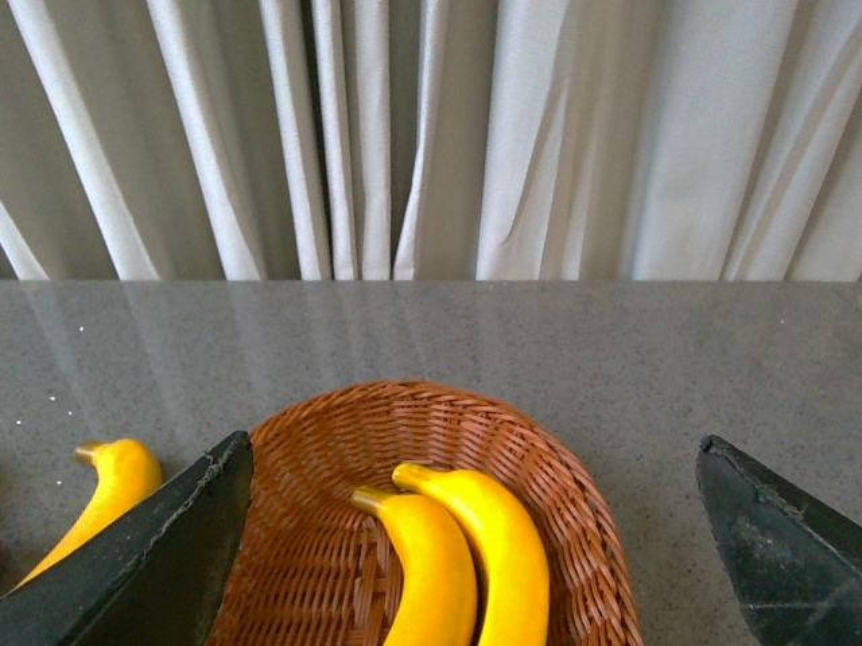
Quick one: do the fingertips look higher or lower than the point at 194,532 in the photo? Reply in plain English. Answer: In the photo, the fingertips appear higher than the point at 194,532.
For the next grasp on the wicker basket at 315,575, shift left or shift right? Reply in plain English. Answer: For alignment with the wicker basket, the direction of travel is left.
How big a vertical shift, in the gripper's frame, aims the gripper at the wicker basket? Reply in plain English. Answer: Viewed through the wrist-mounted camera, the wicker basket is displaced vertically from the gripper's boresight by 22.0 centimetres down.
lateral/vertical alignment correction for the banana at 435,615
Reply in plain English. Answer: In the plane at right angles to the fingers, the tool must move to align with the banana at 435,615 by 0.6 centimetres to the left and 17.5 centimetres down.
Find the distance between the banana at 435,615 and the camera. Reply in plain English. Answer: The image puts the banana at 435,615 at a depth of 25.3 centimetres.
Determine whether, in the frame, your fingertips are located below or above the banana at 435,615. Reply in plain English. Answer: The fingertips appear above the banana at 435,615 in the frame.
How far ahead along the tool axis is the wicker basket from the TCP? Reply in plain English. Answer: Only counting the approach direction, the wicker basket is forward of the fingertip plane by 12.8 centimetres.
